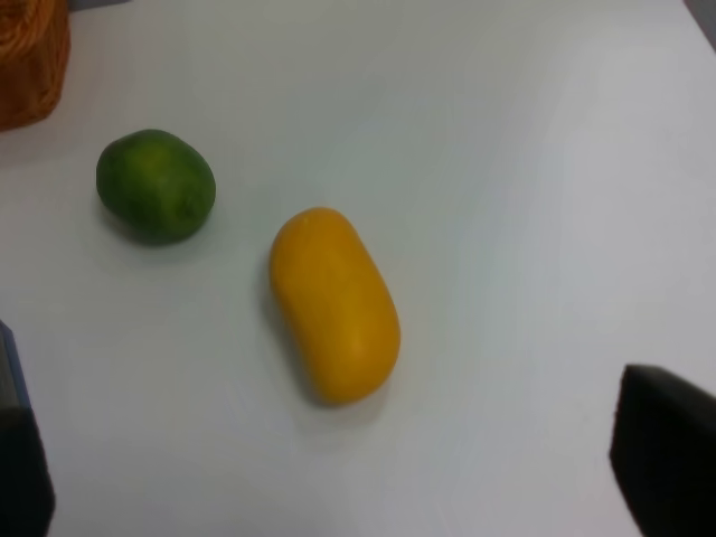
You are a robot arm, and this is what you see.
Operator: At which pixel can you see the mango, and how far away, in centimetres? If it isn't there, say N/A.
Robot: [333, 303], 28.7 centimetres
